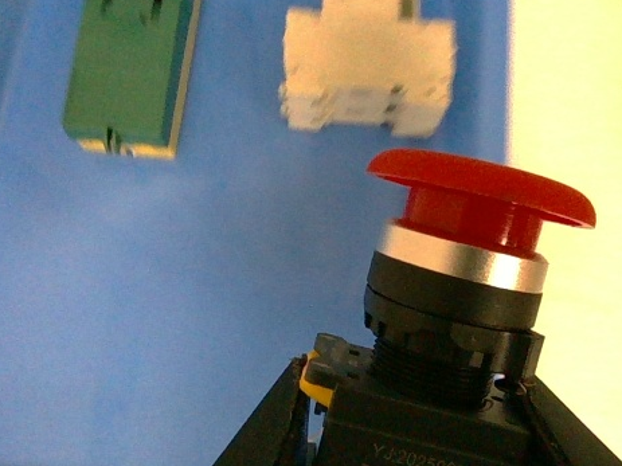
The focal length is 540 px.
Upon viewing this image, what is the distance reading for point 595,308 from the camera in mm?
256

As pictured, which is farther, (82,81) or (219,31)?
(219,31)

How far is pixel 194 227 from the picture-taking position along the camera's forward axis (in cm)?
25.7

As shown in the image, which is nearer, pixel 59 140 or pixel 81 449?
pixel 81 449

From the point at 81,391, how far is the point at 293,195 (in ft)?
0.42

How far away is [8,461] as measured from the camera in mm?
230

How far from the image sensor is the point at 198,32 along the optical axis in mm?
283

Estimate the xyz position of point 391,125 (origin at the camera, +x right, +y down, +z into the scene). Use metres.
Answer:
(0.041, -0.054, 0.268)

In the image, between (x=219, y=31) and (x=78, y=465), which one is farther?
(x=219, y=31)

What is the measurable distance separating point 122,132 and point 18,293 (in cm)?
8.6

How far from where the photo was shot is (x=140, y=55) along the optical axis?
0.814 feet

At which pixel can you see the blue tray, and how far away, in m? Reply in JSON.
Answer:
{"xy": [26, 347], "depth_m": 0.241}

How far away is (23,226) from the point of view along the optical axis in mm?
255

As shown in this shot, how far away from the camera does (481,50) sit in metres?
0.25

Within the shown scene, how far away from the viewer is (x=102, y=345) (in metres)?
0.24

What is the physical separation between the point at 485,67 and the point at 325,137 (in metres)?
0.08

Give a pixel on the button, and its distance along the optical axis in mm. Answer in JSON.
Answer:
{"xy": [476, 206], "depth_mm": 82}

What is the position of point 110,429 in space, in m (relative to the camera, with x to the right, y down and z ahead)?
(-0.086, 0.084, 0.233)
